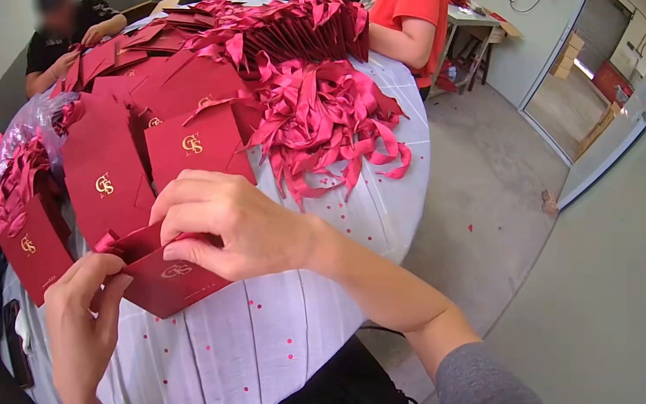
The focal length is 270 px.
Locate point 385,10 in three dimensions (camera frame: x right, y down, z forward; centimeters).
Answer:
(16.8, -53.3, 59.6)

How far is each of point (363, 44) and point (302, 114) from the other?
11.46 inches

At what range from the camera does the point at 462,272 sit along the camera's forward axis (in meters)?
1.174

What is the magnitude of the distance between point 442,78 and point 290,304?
6.645 ft

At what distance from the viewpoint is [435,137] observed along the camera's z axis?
1.645 meters

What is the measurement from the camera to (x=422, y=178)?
40.1 cm

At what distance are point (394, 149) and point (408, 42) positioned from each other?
363mm

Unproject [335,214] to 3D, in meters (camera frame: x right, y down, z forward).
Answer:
(0.017, 0.016, 0.360)

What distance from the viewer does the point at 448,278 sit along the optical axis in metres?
1.156

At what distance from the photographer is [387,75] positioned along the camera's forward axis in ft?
1.816

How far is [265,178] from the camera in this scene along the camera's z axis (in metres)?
0.379

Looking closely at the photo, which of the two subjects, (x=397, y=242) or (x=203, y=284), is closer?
(x=203, y=284)

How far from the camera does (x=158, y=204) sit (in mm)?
174

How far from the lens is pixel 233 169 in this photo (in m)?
0.360

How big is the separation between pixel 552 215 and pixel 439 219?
0.993 metres

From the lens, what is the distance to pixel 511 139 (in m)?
1.748

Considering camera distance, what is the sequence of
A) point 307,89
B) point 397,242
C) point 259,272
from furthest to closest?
point 307,89 → point 397,242 → point 259,272

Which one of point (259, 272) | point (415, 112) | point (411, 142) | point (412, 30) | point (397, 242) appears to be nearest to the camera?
point (259, 272)

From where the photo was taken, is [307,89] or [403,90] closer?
[307,89]

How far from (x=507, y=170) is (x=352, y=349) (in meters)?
1.749

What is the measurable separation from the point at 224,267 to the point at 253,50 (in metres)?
0.424

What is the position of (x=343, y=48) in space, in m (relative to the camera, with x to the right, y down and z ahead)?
(0.043, -0.339, 0.528)
